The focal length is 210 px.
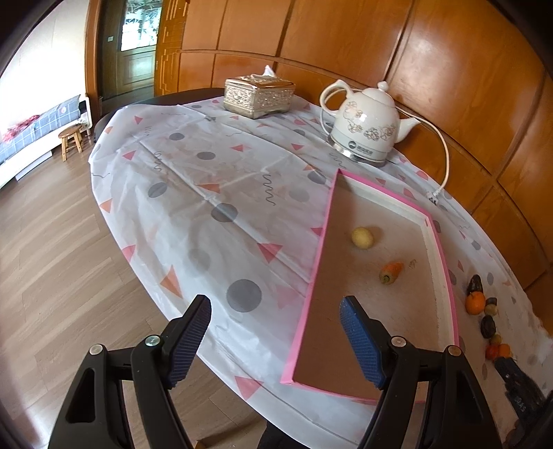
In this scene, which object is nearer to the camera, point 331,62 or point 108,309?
point 331,62

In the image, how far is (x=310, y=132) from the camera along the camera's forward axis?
0.454 meters

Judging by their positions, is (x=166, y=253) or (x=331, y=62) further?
(x=331, y=62)

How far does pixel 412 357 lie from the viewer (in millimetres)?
57

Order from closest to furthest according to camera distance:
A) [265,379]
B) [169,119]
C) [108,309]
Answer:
[265,379] < [169,119] < [108,309]

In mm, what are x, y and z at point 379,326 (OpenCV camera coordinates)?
(46, 38, 80)

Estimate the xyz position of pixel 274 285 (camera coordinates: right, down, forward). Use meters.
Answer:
(0.000, 0.041, 0.191)

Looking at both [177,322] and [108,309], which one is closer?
[177,322]

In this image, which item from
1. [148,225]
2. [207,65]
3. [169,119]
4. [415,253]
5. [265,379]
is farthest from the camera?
[207,65]

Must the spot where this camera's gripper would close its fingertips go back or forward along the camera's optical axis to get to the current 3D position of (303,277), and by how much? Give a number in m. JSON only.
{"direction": "forward", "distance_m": 0.072}

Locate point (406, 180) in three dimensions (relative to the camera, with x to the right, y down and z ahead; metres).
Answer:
(0.316, -0.144, 0.426)

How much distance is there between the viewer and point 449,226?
0.326 meters

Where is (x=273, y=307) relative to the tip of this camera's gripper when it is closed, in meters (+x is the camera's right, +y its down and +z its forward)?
(-0.001, 0.024, 0.048)

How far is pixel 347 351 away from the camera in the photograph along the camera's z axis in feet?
0.524

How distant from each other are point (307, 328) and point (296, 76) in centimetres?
71.6

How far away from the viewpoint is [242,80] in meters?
0.401

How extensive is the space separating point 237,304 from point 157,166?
23.9cm

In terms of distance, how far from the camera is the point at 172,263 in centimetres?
19.7

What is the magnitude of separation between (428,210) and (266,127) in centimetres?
38.5

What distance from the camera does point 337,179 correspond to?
31.0 cm

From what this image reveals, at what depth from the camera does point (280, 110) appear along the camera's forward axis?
0.509m

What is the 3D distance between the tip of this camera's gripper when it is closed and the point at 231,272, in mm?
72

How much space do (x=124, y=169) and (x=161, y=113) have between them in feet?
0.863

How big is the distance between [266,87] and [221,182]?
0.327 meters

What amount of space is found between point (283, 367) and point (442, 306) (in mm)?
209

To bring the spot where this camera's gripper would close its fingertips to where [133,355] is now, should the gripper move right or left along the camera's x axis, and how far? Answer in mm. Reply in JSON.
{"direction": "left", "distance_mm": 52}

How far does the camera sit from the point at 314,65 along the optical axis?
48.0cm
